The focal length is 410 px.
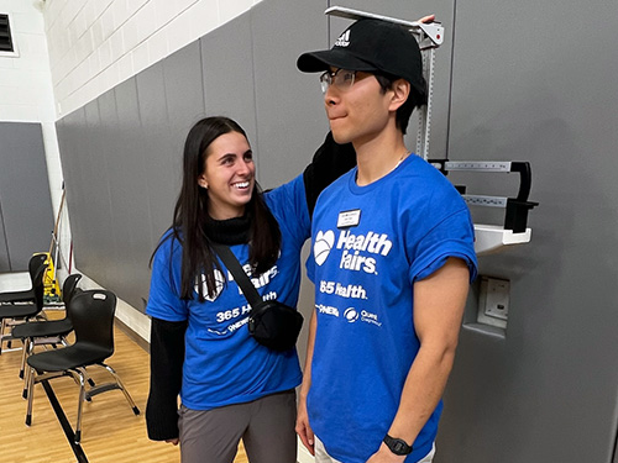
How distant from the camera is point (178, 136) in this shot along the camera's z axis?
269cm

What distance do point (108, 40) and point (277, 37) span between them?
2.61m

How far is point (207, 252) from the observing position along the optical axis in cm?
117

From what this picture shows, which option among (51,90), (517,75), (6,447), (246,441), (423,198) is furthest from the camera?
(51,90)

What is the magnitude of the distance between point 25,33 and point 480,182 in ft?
21.7

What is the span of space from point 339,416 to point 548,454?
610 millimetres

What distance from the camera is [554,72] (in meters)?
0.99

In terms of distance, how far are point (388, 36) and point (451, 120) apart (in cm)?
50

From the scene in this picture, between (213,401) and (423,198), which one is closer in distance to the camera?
(423,198)

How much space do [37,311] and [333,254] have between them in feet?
12.7

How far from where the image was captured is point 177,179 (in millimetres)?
2732

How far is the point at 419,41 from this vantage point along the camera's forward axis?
0.97 meters

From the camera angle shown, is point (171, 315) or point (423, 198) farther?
point (171, 315)

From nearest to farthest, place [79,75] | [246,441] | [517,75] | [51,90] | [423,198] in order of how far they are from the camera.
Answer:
[423,198], [517,75], [246,441], [79,75], [51,90]

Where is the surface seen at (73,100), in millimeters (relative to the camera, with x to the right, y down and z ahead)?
(-2842, -1580, 4913)

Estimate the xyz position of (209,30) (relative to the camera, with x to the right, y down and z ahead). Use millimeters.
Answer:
(-571, -1154, 2350)

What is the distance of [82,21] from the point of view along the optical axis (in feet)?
13.8

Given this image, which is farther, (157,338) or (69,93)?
(69,93)

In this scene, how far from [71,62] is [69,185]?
152 cm

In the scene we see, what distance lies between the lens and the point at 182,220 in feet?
3.97

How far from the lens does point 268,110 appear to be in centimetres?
196

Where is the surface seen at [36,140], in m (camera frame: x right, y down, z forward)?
(-3.74, -1.25, 5.57)

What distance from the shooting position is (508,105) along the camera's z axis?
3.56ft
